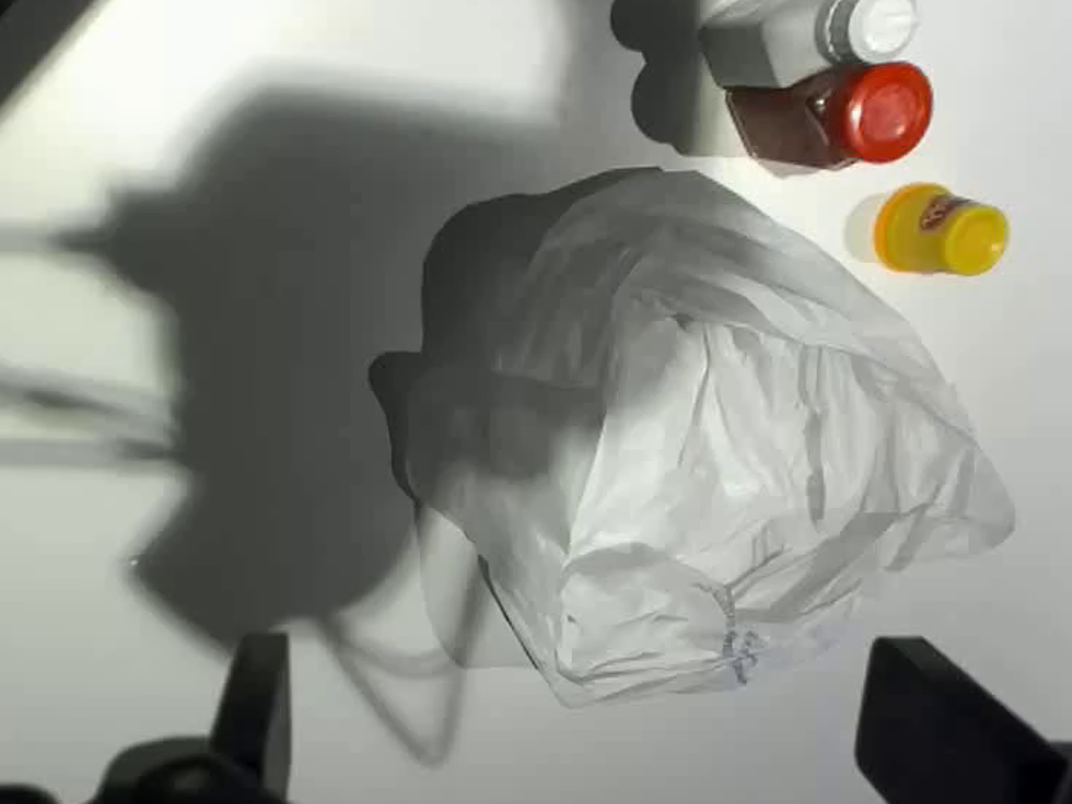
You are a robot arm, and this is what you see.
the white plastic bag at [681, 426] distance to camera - 60.9 cm.
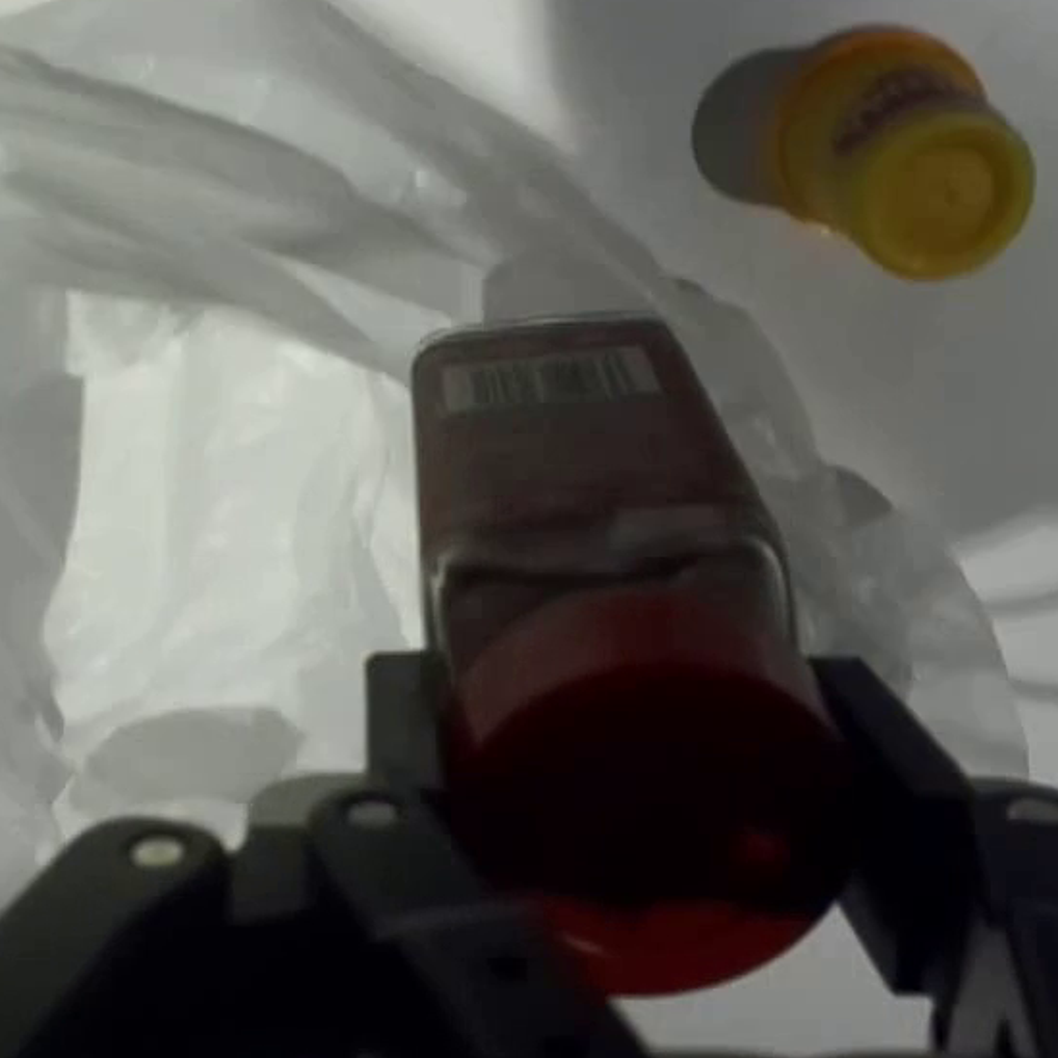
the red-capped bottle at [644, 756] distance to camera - 14.0 cm.
